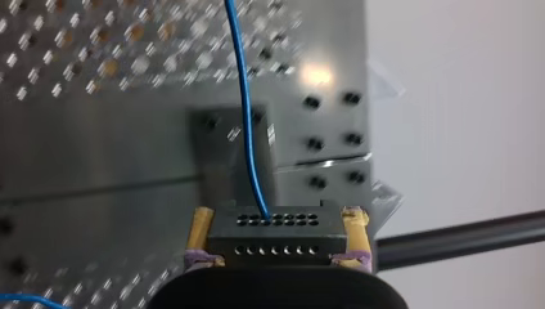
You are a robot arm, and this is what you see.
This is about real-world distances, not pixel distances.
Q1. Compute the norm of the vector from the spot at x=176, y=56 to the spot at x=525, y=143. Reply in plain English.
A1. About 28.7 cm apart.

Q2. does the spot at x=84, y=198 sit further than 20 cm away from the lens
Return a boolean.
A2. True

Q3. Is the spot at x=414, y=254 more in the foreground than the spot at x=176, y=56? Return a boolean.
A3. False

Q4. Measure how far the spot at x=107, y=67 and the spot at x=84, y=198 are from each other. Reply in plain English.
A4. About 8.5 cm, straight-line.

